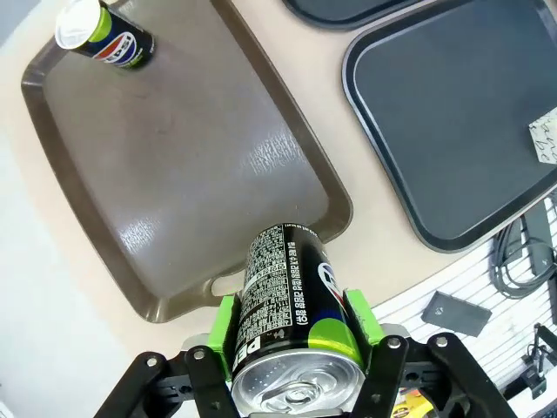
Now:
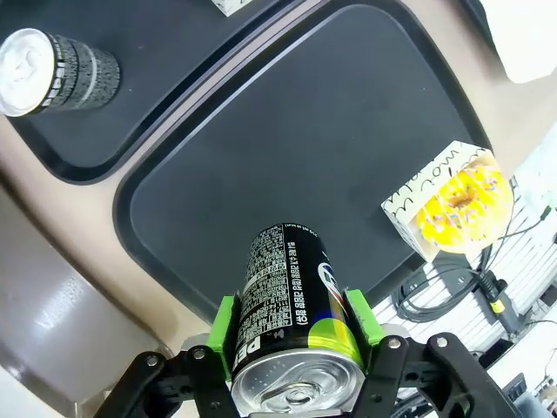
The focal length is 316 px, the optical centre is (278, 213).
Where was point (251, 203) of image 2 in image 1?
[451, 87]
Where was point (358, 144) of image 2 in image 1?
[518, 73]
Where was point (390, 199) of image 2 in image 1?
[535, 120]
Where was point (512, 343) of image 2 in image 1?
out of view
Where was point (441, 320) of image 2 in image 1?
[522, 302]
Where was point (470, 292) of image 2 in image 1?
[548, 278]
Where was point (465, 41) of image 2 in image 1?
out of view
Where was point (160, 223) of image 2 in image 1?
[379, 79]
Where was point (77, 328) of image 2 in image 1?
[235, 174]
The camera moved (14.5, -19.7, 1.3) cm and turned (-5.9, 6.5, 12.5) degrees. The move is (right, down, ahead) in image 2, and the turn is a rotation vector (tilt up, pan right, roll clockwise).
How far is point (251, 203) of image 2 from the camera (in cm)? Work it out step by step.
In image 1: (451, 87)
Lens distortion: too large to triangulate
Estimated depth ≈ 28.2 cm
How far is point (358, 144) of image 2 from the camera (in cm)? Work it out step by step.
In image 1: (518, 73)
Lens distortion: too large to triangulate
Estimated depth ≈ 27.4 cm
